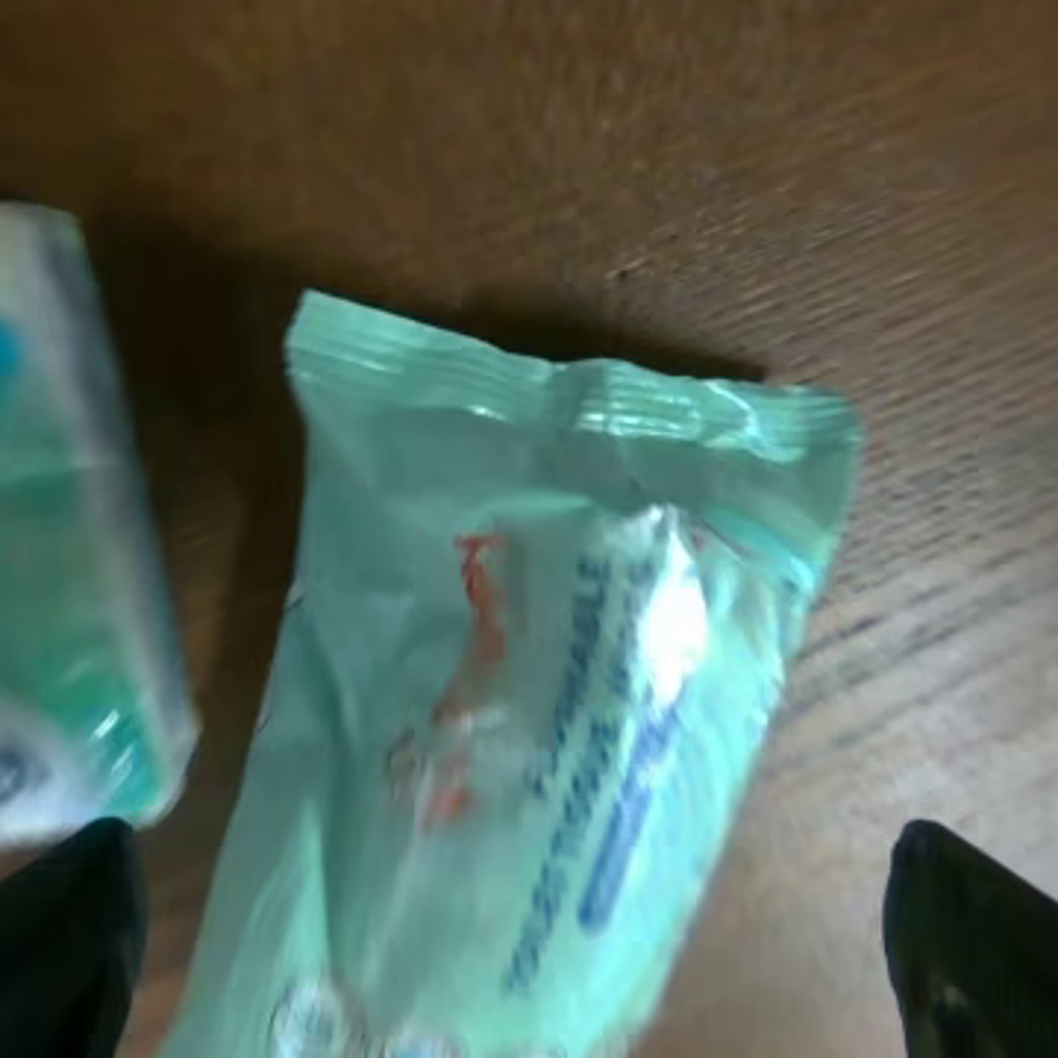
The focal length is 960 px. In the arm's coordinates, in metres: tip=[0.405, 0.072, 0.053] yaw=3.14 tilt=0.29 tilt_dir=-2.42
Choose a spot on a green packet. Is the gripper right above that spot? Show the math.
Green packet: pixel (571, 533)
Going straight down, the gripper lands at: (484, 839)
Error right in the picture ≈ 0.011 m
Error up in the picture ≈ 0.032 m
Picture right, in the arm's axes = (cos(yaw), sin(yaw)) = (cos(3.14), sin(3.14)) = (-1.000, 0.002)
Picture up, in the arm's axes = (-sin(yaw), cos(yaw)) = (-0.002, -1.000)
Move = error right × picture right + error up × picture up = 0.011 × (-1.000, 0.002) + 0.032 × (-0.002, -1.000) = (-0.011, -0.032) m
New position = tip + move = (0.405, 0.072) + (-0.011, -0.032) = (0.394, 0.040) m
Length of the move = √((-0.011)² + (-0.032)²) = 0.034 m
Lined up (within 0.02 m)? 0.034 ≥ 0.02, so no
